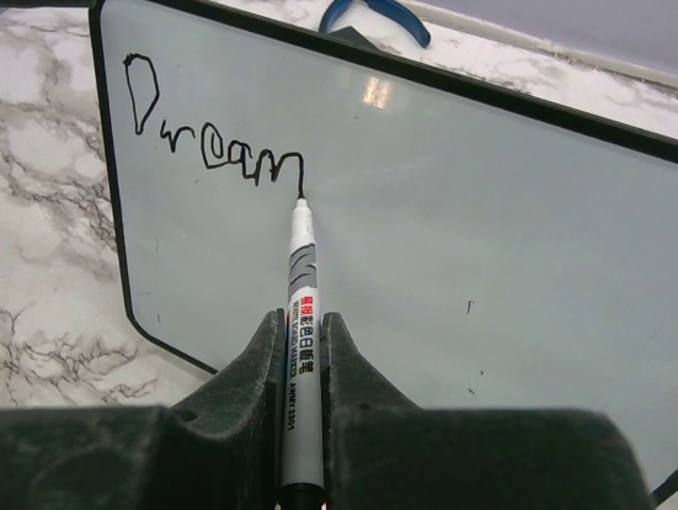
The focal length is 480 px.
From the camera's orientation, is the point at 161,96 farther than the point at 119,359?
No

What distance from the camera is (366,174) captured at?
0.186m

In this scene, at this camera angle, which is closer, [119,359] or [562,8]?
[119,359]

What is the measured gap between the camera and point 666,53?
1.730 ft

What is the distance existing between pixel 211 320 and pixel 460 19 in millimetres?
489

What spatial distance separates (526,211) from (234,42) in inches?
4.82

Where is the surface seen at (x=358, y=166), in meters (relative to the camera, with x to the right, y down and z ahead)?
(0.007, -0.034, 0.185)

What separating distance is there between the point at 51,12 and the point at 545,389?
25.08 inches

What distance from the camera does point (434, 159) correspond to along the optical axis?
0.172m

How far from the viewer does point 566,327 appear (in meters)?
0.189

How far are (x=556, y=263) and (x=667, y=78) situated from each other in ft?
1.586

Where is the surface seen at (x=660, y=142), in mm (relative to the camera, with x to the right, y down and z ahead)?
(98, -34, 148)

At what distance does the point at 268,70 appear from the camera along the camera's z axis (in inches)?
7.04

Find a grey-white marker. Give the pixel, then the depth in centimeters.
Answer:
(303, 283), 15.1 centimeters

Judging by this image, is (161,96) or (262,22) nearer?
(262,22)

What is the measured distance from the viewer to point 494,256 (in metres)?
0.184

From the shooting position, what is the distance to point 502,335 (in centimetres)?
20.3

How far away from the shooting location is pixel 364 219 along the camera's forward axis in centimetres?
19.7
